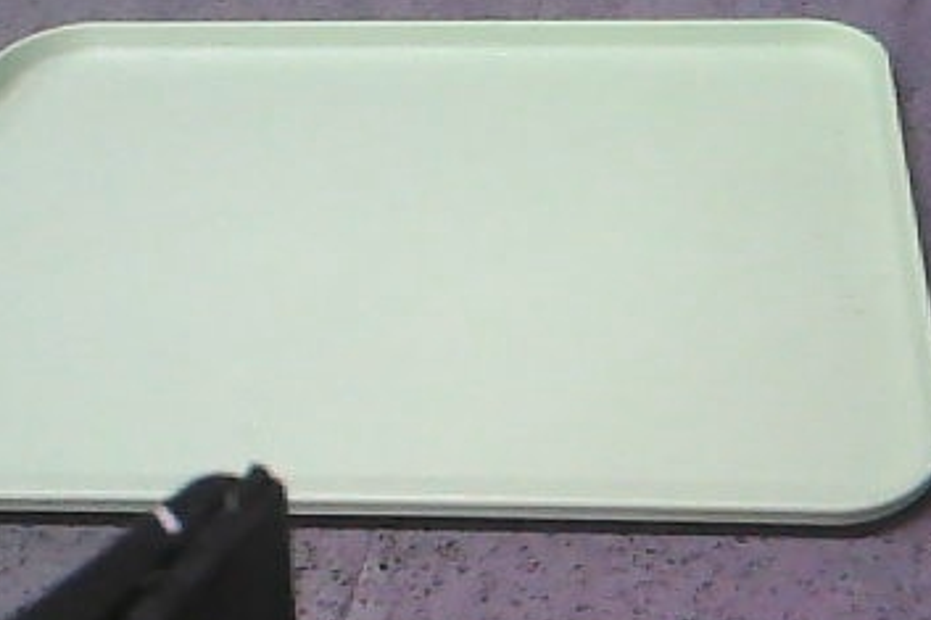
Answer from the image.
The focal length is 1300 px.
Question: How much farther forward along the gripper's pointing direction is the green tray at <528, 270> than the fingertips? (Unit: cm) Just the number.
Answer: 30.7

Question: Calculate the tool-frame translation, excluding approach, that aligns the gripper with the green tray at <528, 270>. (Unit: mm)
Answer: 45 left, 106 down

